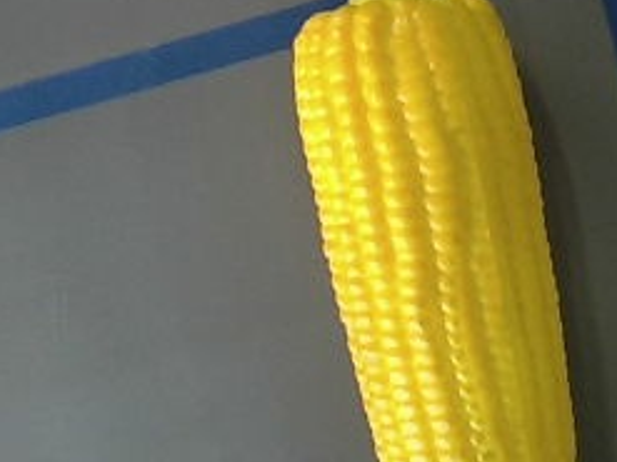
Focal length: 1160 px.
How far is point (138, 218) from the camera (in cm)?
29.2
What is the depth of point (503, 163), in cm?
24.7
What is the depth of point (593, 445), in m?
0.296
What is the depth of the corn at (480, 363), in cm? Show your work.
Physical size ≈ 4.7 cm
Opposite edges: (358, 388), (566, 346)
Size in pixels = √((566 − 358)² + (388 − 346)²) = 212 px
Distance from the camera = focal length × physical size / size in pixels = 1160 × 4.7 / 212 = 25.7 cm
